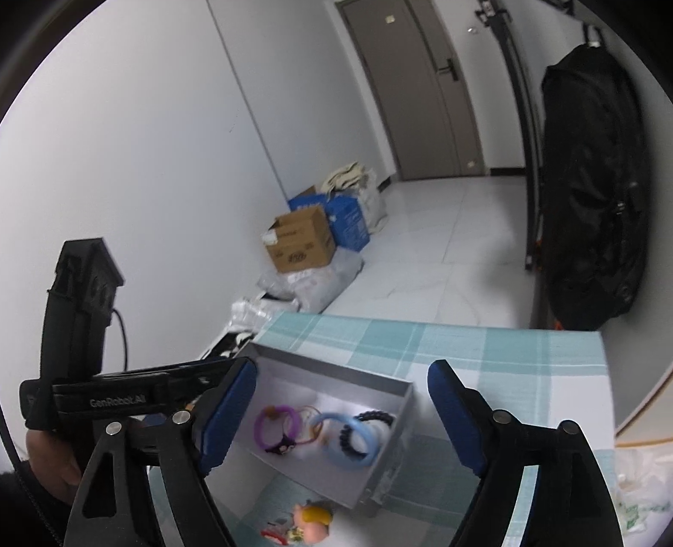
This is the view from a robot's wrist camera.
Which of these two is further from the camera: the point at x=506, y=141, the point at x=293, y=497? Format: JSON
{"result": "point at x=506, y=141"}

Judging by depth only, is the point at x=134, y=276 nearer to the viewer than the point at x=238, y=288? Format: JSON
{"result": true}

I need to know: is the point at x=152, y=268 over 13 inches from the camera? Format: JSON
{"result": true}

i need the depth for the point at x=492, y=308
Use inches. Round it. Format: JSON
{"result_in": 31}

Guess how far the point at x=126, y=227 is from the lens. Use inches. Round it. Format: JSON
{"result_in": 27}

